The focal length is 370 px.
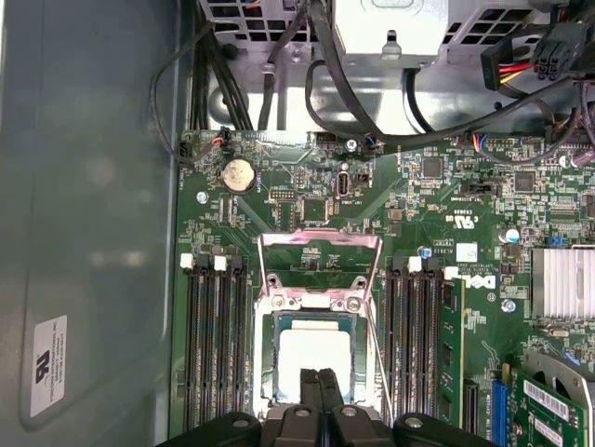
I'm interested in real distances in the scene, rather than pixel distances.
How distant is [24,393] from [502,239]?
0.810ft

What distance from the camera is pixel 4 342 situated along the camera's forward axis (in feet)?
0.35

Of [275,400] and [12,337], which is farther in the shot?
[275,400]

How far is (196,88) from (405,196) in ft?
0.53

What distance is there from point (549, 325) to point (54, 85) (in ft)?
0.92

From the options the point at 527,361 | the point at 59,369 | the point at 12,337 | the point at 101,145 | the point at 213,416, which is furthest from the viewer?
the point at 213,416

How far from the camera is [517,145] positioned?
232 millimetres

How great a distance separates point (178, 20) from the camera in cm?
23.3

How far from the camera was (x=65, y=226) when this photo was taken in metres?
0.13

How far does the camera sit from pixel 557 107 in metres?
0.23

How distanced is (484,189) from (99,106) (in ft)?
0.69

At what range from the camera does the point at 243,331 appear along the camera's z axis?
23.0 cm

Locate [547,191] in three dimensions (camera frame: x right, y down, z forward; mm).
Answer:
(158, -23, 231)

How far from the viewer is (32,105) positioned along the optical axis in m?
0.11

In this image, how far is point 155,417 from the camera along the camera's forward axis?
0.23 m

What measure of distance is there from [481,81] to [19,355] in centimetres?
28.7

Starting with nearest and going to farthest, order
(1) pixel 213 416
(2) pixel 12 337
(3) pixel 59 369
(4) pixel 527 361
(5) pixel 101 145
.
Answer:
1. (2) pixel 12 337
2. (3) pixel 59 369
3. (5) pixel 101 145
4. (4) pixel 527 361
5. (1) pixel 213 416

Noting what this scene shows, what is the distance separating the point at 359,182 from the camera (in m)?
0.23

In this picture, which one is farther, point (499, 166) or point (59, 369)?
point (499, 166)

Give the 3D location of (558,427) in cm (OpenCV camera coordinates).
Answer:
(12.2, 9.4, 17.1)

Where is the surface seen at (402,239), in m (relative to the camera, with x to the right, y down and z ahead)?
(0.066, 0.008, 0.232)

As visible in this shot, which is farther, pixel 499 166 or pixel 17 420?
pixel 499 166

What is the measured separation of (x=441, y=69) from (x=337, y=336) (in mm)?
191
